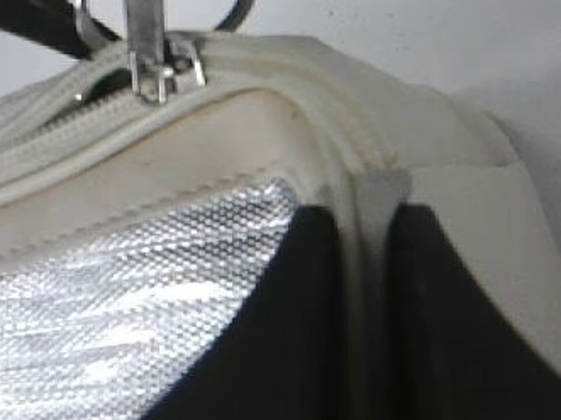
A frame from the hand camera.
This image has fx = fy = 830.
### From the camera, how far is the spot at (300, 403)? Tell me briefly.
It's 3.0 in away.

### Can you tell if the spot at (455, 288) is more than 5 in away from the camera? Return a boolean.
false

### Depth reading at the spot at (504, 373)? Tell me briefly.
Approximately 3.1 in.

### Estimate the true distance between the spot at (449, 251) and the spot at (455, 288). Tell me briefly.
They're about 0.4 in apart.

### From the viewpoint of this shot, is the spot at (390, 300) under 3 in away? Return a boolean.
false

